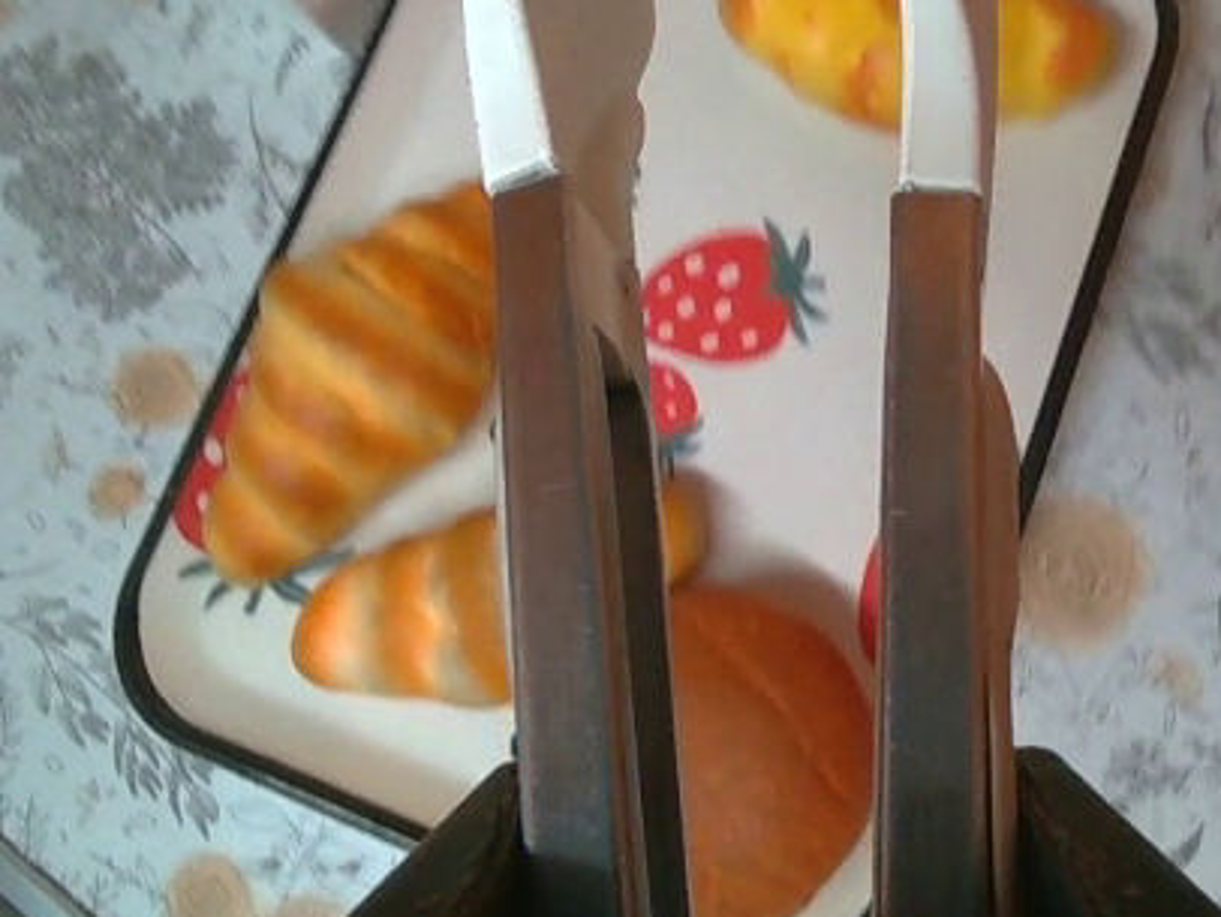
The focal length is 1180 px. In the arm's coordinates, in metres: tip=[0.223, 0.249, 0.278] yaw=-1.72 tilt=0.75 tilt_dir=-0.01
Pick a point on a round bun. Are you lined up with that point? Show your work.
Round bun: pixel (777, 741)
Going straight down, the gripper lands at: (891, 761)
Error right in the picture ≈ -0.028 m
Error up in the picture ≈ 0.007 m
Picture right, in the arm's axes = (cos(yaw), sin(yaw)) = (cos(-1.72), sin(-1.72)) = (-0.149, -0.989)
Picture up, in the arm's axes = (-sin(yaw), cos(yaw)) = (0.989, -0.149)
Move = error right × picture right + error up × picture up = -0.028 × (-0.149, -0.989) + 0.007 × (0.989, -0.149) = (0.011, 0.027) m
Target = tip + move = (0.223, 0.249) + (0.011, 0.027) = (0.234, 0.276) m
Length of the move = √(0.011² + 0.027²) = 0.029 m
Lined up (within 0.02 m)? 0.029 ≥ 0.02, so no
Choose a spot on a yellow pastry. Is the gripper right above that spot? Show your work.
Yellow pastry: pixel (1045, 34)
Going straight down, the gripper lands at: (891, 761)
Error right in the picture ≈ 0.058 m
Error up in the picture ≈ 0.214 m
Picture right, in the arm's axes = (cos(yaw), sin(yaw)) = (cos(-1.72), sin(-1.72)) = (-0.149, -0.989)
Picture up, in the arm's axes = (-sin(yaw), cos(yaw)) = (0.989, -0.149)
Move = error right × picture right + error up × picture up = 0.058 × (-0.149, -0.989) + 0.214 × (0.989, -0.149) = (0.203, -0.089) m
Target = tip + move = (0.223, 0.249) + (0.203, -0.089) = (0.426, 0.160) m
Length of the move = √(0.203² + (-0.089)²) = 0.222 m
Lined up (within 0.02 m)? 0.222 ≥ 0.02, so no
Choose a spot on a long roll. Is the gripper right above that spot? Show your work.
Long roll: pixel (401, 608)
Going straight down, the gripper lands at: (891, 761)
Error right in the picture ≈ -0.140 m
Error up in the picture ≈ 0.046 m
Picture right, in the arm's axes = (cos(yaw), sin(yaw)) = (cos(-1.72), sin(-1.72)) = (-0.149, -0.989)
Picture up, in the arm's axes = (-sin(yaw), cos(yaw)) = (0.989, -0.149)
Move = error right × picture right + error up × picture up = -0.140 × (-0.149, -0.989) + 0.046 × (0.989, -0.149) = (0.066, 0.132) m
Target = tip + move = (0.223, 0.249) + (0.066, 0.132) = (0.289, 0.381) m
Length of the move = √(0.066² + 0.132²) = 0.148 m
Lined up (within 0.02 m)? 0.148 ≥ 0.02, so no
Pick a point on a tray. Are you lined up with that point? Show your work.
Tray: pixel (777, 166)
Going straight down, the gripper lands at: (891, 761)
Error right in the picture ≈ -0.029 m
Error up in the picture ≈ 0.194 m
Picture right, in the arm's axes = (cos(yaw), sin(yaw)) = (cos(-1.72), sin(-1.72)) = (-0.149, -0.989)
Picture up, in the arm's axes = (-sin(yaw), cos(yaw)) = (0.989, -0.149)
Move = error right × picture right + error up × picture up = -0.029 × (-0.149, -0.989) + 0.194 × (0.989, -0.149) = (0.196, 0.000) m
Target = tip + move = (0.223, 0.249) + (0.196, 0.000) = (0.419, 0.249) m
Length of the move = √(0.196² + 0.000²) = 0.196 m
Lined up (within 0.02 m)? 0.196 ≥ 0.02, so no
